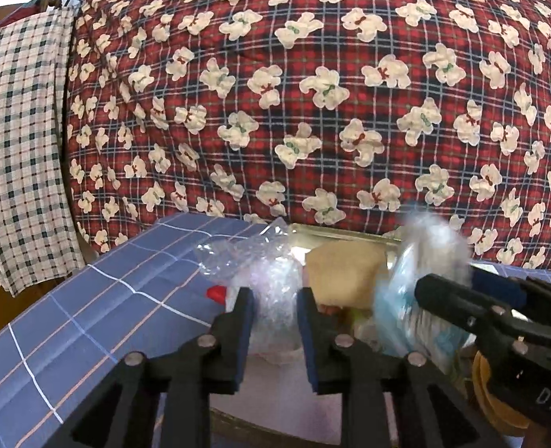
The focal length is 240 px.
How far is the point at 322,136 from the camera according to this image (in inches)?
14.29

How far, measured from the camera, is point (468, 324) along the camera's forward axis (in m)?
0.07

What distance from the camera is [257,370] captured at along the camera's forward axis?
0.578ft

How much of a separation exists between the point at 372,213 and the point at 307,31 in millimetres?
328

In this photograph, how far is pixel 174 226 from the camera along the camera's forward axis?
1.509 feet

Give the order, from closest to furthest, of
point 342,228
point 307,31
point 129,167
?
point 307,31
point 342,228
point 129,167

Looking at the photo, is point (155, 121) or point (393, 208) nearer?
point (393, 208)

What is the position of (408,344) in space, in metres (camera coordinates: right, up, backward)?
(0.068, -0.060, -0.098)

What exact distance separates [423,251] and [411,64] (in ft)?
1.06

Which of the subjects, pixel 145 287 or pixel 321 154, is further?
pixel 321 154

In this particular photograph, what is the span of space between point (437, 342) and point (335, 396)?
0.340 feet

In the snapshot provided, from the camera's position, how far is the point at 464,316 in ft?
0.25

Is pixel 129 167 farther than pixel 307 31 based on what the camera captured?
Yes

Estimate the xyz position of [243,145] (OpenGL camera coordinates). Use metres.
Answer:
(-0.055, 0.136, -0.403)

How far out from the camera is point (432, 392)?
48 millimetres

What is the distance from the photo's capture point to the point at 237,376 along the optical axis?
6.6 centimetres

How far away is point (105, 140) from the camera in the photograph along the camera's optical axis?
531mm

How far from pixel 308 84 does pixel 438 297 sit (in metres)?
0.35

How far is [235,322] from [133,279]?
27.4cm

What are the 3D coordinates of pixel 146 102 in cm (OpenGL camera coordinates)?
(-27.6, 26.5, -42.0)

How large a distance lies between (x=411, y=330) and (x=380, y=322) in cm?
2.0

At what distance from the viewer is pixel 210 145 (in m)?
0.42

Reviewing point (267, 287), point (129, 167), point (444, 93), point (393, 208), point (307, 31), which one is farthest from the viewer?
point (129, 167)
